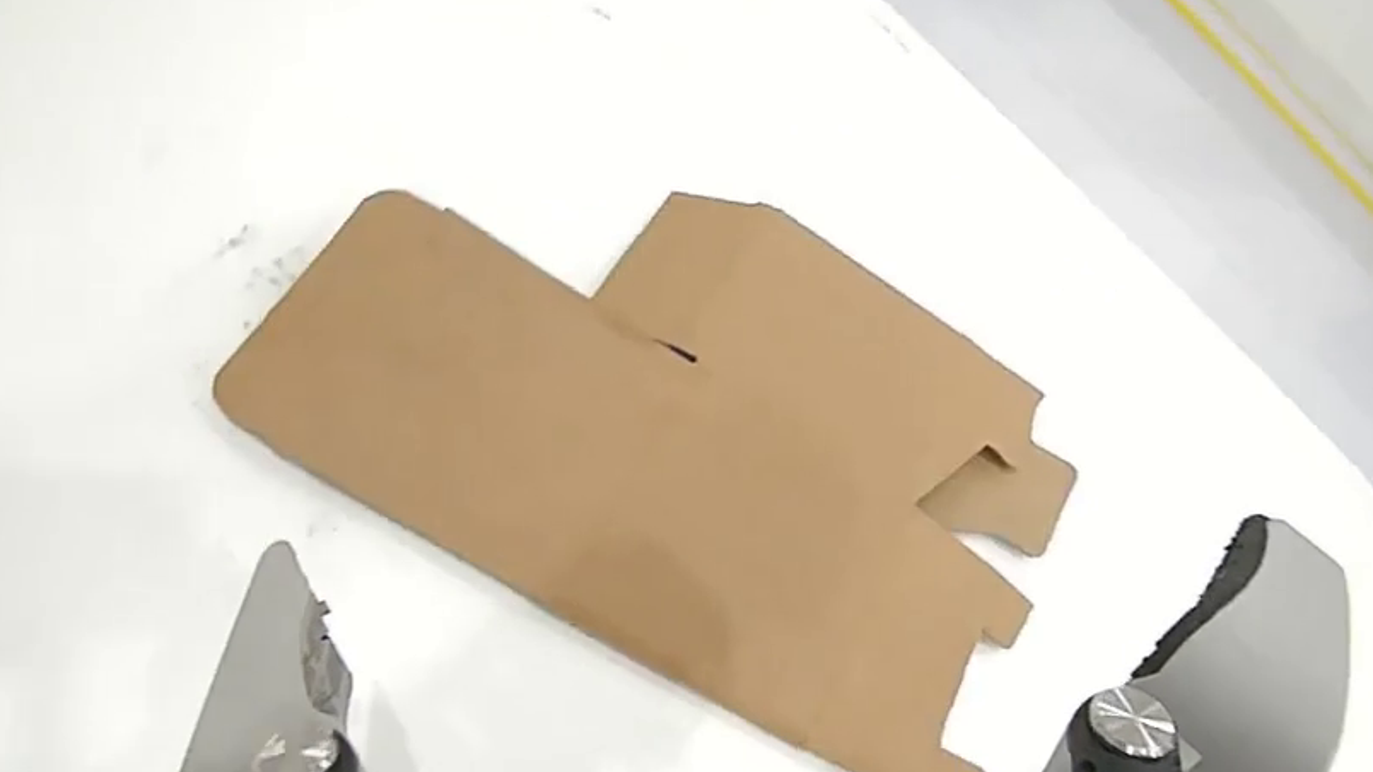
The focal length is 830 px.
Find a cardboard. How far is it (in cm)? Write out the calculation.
Position in the image: (718, 509)
Opposite edges: (345, 226), (1022, 621)
Size in pixels = √((1022 − 345)² + (621 − 226)²) = 784 px
Real size ≈ 23.4 cm
Distance = focal length × real size / size in pixels = 830 × 23.4 / 784 = 24.8 cm
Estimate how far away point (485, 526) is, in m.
0.21
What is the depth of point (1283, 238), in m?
1.95
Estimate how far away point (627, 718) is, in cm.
21.2
